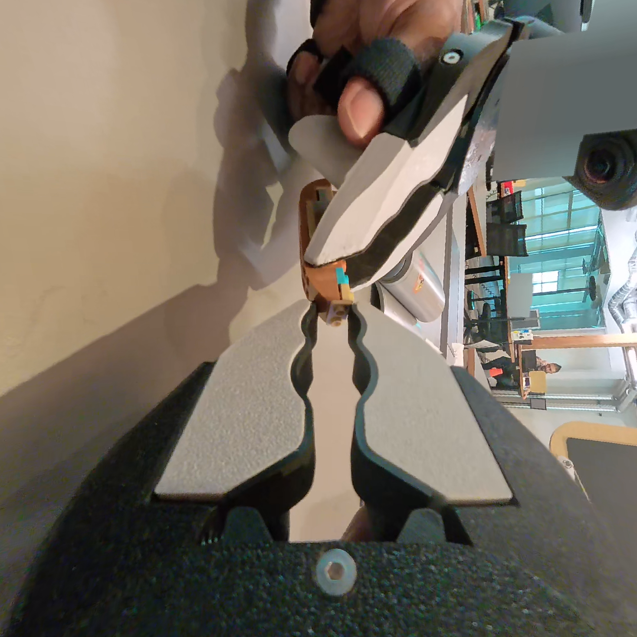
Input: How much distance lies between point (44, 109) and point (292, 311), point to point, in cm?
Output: Close to 9.4 centimeters.
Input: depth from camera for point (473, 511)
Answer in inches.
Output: Somewhere near 2.3 inches.
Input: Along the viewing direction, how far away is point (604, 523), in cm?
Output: 44.4 centimeters, roughly.
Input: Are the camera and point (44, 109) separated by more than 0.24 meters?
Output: no
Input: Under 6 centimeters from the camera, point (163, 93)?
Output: no
